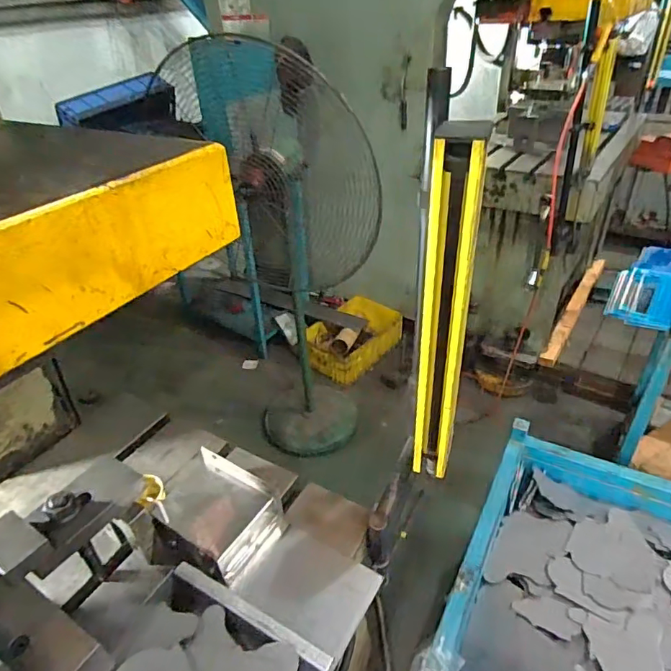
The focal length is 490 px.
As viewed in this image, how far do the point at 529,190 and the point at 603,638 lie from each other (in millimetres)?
1514

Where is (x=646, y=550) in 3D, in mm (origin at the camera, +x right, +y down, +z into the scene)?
(719, 497, 1121)

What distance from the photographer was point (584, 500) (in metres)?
1.257

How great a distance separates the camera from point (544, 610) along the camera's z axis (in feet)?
3.441

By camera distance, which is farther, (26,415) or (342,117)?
(342,117)

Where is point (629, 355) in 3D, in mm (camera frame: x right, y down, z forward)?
(1453, 98, 2399)

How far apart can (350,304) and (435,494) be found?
1.318m

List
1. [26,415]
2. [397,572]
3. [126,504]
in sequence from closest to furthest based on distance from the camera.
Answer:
[126,504]
[26,415]
[397,572]

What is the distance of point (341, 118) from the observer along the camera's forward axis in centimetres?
237.4

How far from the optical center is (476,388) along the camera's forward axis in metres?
2.372

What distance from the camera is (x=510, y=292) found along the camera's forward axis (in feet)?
7.344

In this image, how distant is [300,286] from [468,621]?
1875mm

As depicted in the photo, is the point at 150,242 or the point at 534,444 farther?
the point at 534,444

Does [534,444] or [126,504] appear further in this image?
[534,444]

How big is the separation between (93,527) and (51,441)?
16.31 inches

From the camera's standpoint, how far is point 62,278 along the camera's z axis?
28.8 cm

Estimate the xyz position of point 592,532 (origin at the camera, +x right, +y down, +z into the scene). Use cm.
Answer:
(62.1, 47.7, 117.5)

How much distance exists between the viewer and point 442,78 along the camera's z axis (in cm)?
51.9

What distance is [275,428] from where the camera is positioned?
7.322 ft

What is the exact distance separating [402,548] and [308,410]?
0.767m

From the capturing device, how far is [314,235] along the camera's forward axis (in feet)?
9.132

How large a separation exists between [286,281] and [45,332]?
2.418 m

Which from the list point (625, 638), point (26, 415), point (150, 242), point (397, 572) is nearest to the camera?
point (150, 242)
